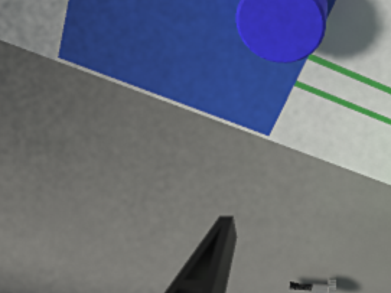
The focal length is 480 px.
1. distance camera point x=136, y=71
25.5 cm
2. depth of the bolt at x=316, y=288
31.4 cm
3. What distance separates the cylinder at x=283, y=13 from the camera?
19.1 cm
4. Which is closer to the camera if you compare point x=390, y=75 and point x=78, y=260?
Point x=390, y=75
5. I'd like the distance from the camera to point x=52, y=11.
24.7 cm
